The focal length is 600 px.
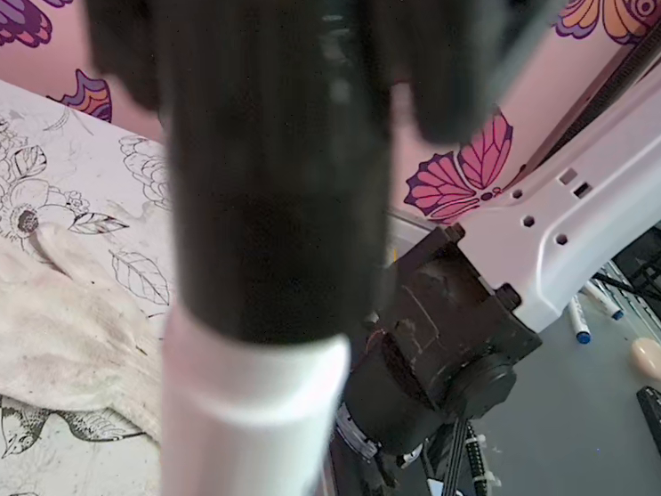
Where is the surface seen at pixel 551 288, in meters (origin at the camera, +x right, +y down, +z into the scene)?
(0.115, 0.019, 0.360)

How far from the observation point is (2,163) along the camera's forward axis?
1.424ft

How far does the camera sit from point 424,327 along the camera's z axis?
0.376 m

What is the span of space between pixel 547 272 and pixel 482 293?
0.114ft

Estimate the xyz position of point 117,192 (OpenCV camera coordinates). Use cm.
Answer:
(-18.5, -4.4, 48.9)

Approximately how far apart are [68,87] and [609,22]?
21.59 inches

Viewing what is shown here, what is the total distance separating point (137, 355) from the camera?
1.241 feet

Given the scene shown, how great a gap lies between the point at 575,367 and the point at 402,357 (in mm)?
363

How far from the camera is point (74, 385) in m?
0.335

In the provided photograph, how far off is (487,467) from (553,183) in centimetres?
24.3

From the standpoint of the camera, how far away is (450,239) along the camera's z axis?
0.378 meters

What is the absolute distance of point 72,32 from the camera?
540mm

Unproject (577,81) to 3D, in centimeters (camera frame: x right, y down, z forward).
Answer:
(25.1, -16.7, 68.7)

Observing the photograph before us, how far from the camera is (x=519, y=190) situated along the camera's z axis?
0.375 metres

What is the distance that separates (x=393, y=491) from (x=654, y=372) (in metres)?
0.471

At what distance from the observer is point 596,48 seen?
2.185 feet

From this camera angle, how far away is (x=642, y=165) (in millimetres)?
346
